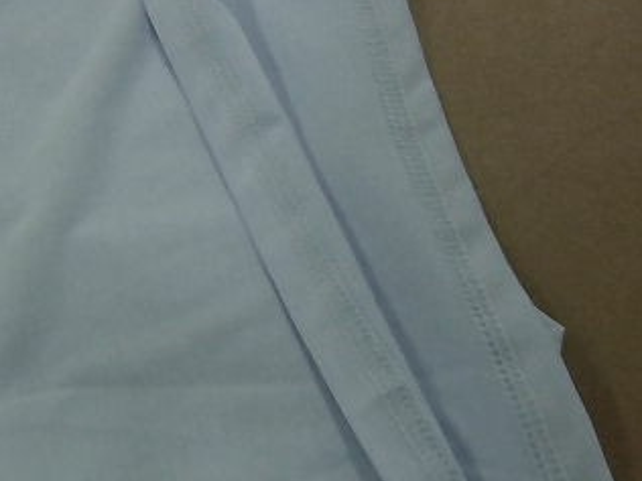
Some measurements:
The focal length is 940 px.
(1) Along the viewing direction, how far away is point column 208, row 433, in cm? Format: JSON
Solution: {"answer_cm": 28.8}
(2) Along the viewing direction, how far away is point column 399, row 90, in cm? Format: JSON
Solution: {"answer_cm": 32.8}
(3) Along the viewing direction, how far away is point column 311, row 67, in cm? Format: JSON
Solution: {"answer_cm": 33.7}
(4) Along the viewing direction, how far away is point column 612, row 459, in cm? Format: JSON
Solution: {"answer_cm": 27.2}
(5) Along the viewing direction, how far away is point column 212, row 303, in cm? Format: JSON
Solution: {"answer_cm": 30.5}
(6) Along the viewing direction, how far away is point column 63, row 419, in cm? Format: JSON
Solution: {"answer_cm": 29.6}
